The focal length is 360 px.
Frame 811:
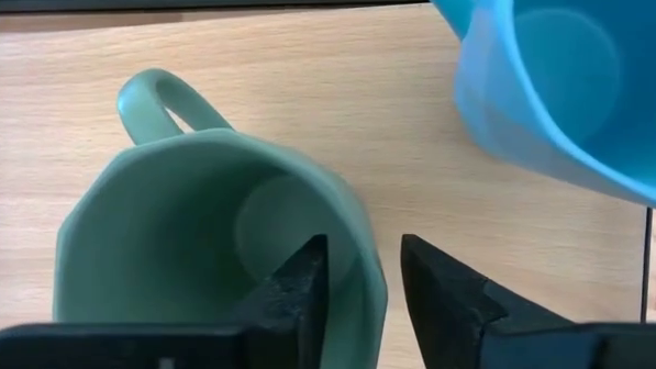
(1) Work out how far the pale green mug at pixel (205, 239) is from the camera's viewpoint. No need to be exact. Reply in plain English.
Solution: The distance from the camera to the pale green mug at pixel (205, 239) comes out to 0.15 m.
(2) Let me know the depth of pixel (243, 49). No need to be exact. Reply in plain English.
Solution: In camera coordinates, pixel (243, 49) has a depth of 0.19 m.
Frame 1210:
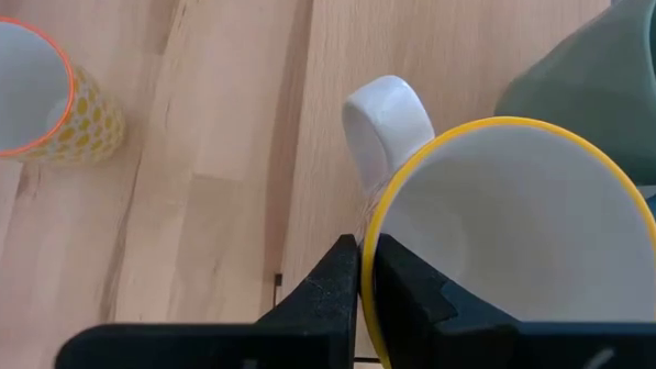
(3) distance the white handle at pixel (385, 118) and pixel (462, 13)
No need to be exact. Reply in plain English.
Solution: Taking depth into account, the white handle at pixel (385, 118) and pixel (462, 13) are 0.15 m apart.
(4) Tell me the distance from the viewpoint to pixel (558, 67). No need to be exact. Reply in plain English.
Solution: The estimated depth of pixel (558, 67) from the camera is 0.17 m.
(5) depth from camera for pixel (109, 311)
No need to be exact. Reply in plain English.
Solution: Relative to the camera, pixel (109, 311) sits at a depth of 0.31 m.
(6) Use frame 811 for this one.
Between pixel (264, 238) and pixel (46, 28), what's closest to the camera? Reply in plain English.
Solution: Depth-wise, of pixel (264, 238) and pixel (46, 28), the nearer is pixel (264, 238).
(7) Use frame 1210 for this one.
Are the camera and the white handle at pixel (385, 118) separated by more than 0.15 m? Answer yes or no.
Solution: No
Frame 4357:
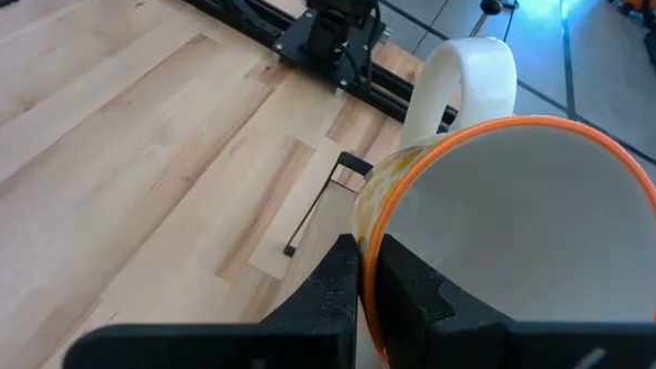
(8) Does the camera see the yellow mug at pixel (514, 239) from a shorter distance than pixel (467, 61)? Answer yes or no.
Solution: No
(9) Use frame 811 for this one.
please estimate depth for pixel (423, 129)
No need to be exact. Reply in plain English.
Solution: In camera coordinates, pixel (423, 129) has a depth of 0.18 m.
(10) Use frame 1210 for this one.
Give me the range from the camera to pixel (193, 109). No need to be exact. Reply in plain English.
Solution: Pixel (193, 109) sits 0.33 m from the camera.
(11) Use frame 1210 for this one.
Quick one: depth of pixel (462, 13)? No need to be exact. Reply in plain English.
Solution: The camera is separated from pixel (462, 13) by 0.22 m.
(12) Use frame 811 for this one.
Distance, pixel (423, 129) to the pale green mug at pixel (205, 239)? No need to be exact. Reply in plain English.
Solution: Taking depth into account, pixel (423, 129) and the pale green mug at pixel (205, 239) are 0.11 m apart.
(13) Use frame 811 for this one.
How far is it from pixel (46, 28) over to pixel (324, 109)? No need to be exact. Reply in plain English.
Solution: Going straight from pixel (46, 28) to pixel (324, 109) covers 0.18 m.
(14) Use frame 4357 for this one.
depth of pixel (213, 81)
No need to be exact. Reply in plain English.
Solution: Relative to the camera, pixel (213, 81) sits at a depth of 0.48 m.
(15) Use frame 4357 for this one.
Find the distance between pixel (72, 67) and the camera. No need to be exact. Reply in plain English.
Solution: Relative to the camera, pixel (72, 67) sits at a depth of 0.42 m.
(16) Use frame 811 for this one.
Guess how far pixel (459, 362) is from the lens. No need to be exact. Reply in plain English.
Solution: Measured from the camera, pixel (459, 362) is 0.07 m away.
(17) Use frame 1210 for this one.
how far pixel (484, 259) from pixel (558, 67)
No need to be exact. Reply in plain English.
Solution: The Euclidean distance from pixel (484, 259) to pixel (558, 67) measures 0.10 m.
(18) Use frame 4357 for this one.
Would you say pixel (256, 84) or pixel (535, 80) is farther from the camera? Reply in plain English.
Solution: Looking at pixel (256, 84) and pixel (535, 80), the one further back is pixel (535, 80).
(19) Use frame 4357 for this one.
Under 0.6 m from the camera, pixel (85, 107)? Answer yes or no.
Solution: Yes
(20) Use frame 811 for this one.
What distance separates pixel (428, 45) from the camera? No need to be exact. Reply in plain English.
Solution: Relative to the camera, pixel (428, 45) sits at a depth of 0.18 m.
